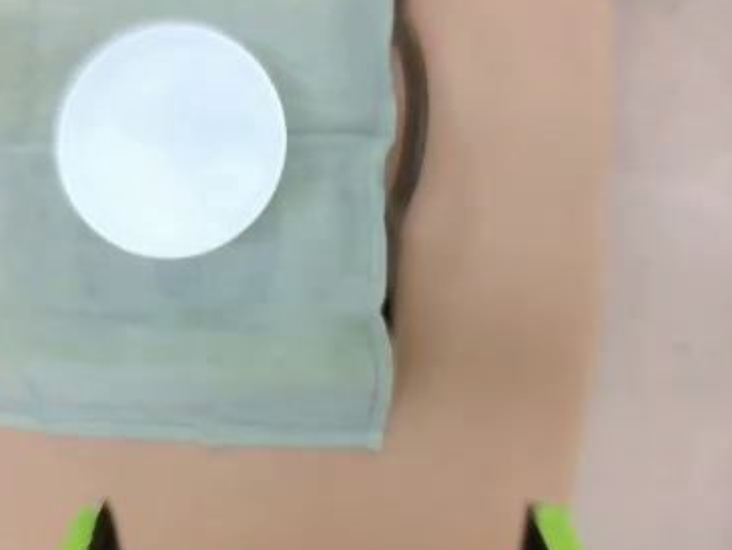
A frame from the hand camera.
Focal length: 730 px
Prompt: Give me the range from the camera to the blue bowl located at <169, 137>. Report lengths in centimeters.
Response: 33.7 centimetres

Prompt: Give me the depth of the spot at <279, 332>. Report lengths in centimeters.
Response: 39.2 centimetres

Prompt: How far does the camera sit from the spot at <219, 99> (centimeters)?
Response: 33.3 centimetres

